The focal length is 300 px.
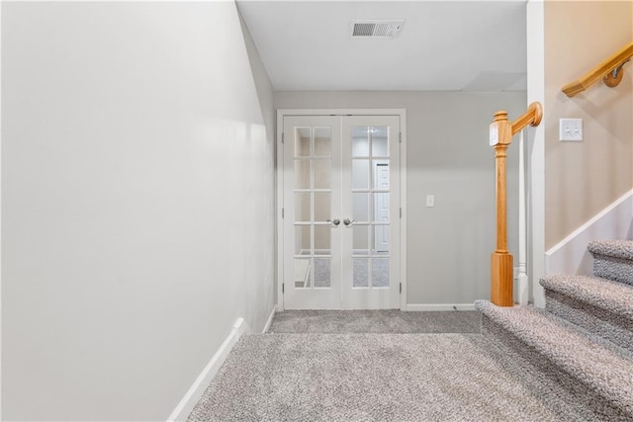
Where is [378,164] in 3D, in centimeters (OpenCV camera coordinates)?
(63, -47, 308)

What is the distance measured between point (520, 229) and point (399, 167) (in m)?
1.61

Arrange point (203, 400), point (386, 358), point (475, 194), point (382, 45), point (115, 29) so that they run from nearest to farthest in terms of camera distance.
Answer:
1. point (115, 29)
2. point (203, 400)
3. point (386, 358)
4. point (382, 45)
5. point (475, 194)

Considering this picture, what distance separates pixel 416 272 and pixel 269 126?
6.73 ft

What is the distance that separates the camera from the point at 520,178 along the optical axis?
1565 mm

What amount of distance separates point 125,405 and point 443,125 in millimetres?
3222

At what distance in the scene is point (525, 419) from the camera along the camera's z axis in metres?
0.92

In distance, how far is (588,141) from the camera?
159 centimetres

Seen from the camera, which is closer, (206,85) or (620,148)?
(206,85)

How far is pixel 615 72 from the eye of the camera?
154cm

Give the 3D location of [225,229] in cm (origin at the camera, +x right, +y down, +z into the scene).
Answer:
(-44, 9, 147)

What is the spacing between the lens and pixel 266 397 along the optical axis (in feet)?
3.50

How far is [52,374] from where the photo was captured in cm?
55

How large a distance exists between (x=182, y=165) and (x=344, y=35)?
5.26ft

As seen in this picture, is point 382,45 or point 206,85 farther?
point 382,45

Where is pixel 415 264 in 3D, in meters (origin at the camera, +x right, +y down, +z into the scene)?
(1.02, 0.55, 3.11)

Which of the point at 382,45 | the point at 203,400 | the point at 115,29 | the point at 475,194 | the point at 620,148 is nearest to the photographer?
the point at 115,29

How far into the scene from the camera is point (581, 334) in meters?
1.20

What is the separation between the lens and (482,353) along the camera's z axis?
4.37ft

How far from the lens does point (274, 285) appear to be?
3.06 metres

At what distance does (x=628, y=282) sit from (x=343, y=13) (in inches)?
79.3

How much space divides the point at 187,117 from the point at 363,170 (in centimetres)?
223

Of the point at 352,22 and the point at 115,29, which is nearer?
the point at 115,29
